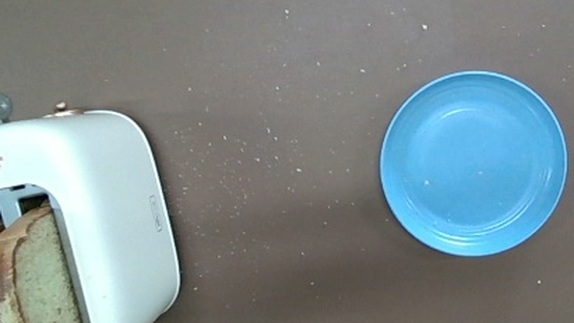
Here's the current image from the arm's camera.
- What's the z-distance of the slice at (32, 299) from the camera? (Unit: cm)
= 38.6
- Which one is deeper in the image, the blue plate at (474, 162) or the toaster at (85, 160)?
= blue plate
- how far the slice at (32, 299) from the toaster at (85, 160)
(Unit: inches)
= 4.6
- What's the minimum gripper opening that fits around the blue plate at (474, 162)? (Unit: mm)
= 195
